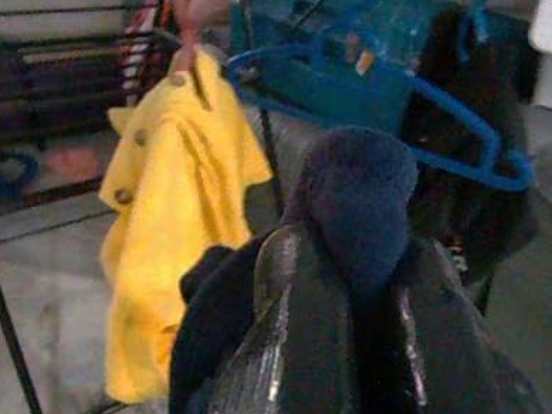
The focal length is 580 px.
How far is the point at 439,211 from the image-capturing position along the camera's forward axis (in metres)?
0.656

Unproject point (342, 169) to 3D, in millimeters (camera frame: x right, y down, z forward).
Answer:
(10, -5, 81)

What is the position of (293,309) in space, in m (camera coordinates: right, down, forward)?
(0.002, 0.012, 0.069)

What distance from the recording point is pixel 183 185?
43.0cm

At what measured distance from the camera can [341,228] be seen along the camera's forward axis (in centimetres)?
7.8

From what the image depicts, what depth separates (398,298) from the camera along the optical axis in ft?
0.238

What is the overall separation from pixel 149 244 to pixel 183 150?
0.077 meters

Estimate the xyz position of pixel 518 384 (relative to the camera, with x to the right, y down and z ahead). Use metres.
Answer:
(0.029, 0.021, 0.065)

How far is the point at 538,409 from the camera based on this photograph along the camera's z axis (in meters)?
0.064

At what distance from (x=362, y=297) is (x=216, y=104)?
1.298ft

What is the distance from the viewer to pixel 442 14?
28.96 inches

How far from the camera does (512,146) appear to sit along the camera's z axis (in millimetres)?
578

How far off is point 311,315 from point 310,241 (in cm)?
1.6

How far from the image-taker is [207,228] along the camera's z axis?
1.482 feet

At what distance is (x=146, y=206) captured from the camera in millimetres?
413

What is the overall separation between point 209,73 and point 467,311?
41.0cm

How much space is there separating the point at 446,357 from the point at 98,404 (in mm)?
1079
